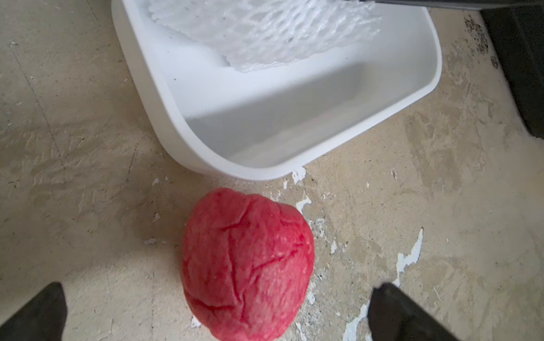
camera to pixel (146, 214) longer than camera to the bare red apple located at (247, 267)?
yes
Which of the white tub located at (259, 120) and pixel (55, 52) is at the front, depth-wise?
pixel (55, 52)
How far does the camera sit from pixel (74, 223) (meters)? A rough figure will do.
roughly 0.16 meters
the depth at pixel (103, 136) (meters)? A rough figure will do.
roughly 0.17 meters
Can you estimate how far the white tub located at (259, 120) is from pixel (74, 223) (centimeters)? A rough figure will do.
roughly 14 centimeters
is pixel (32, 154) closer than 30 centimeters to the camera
yes
